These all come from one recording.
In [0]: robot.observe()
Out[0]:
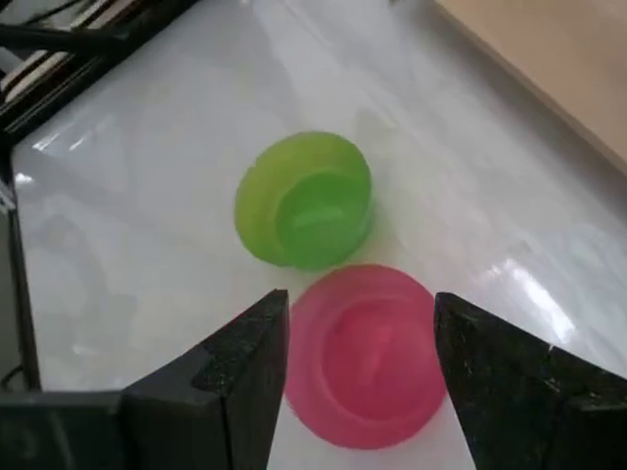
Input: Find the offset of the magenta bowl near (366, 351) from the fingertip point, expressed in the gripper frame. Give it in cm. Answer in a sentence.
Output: You'd move 2.3 cm to the right, 13.8 cm down and 17.4 cm forward.
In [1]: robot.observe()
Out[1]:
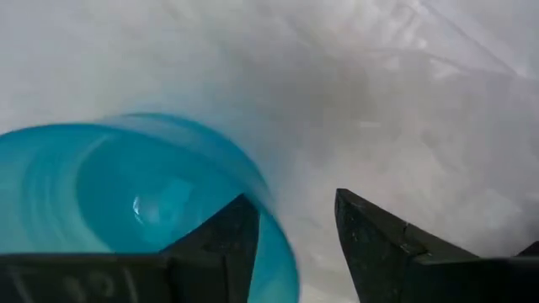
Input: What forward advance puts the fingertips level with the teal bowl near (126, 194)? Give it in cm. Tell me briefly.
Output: About 3.1 cm, forward only.
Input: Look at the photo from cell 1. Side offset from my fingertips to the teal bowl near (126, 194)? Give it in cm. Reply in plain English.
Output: Roughly 8.7 cm to the left for the teal bowl near (126, 194).
